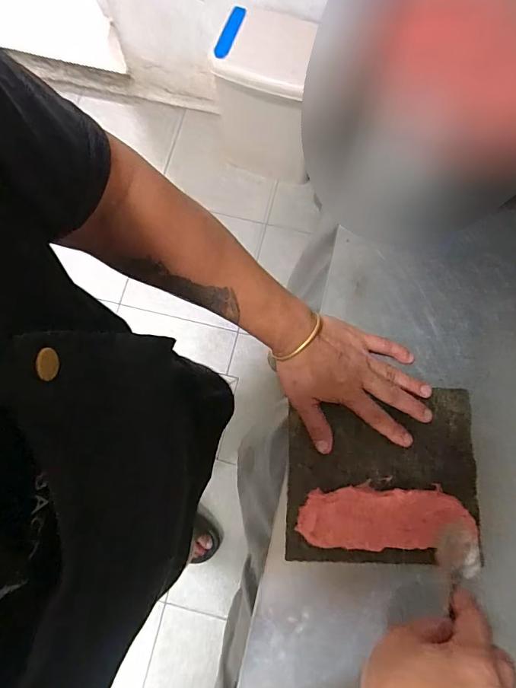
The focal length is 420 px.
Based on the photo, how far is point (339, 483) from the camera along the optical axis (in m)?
0.45

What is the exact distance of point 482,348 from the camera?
1.642ft

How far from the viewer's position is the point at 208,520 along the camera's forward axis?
1168 millimetres

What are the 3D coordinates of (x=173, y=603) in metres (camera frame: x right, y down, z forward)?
(-0.225, 0.686, 1.123)

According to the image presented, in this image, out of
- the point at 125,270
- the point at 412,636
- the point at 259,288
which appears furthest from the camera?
the point at 259,288

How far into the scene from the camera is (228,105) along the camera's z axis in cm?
144.3

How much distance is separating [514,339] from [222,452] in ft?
2.96

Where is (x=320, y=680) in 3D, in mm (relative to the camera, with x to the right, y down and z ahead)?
(60, 325, 409)

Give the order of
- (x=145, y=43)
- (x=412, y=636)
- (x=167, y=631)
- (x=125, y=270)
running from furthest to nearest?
1. (x=145, y=43)
2. (x=167, y=631)
3. (x=125, y=270)
4. (x=412, y=636)

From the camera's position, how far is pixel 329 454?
459 mm

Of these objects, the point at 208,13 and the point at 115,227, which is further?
the point at 208,13

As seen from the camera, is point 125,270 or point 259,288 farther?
point 259,288

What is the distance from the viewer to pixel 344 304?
1.683ft

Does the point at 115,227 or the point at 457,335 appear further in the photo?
the point at 457,335

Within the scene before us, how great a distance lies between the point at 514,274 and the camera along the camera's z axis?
1.716ft

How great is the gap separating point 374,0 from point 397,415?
1.11m

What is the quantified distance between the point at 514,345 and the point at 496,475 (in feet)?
0.50

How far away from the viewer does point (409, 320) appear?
0.51m

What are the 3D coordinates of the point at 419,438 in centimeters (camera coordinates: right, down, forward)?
(17.8, 10.5, 46.8)

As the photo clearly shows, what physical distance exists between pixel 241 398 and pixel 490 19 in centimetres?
113.9

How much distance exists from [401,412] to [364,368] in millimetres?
67

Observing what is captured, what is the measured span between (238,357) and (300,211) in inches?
21.09

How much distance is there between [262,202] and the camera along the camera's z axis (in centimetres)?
151.3
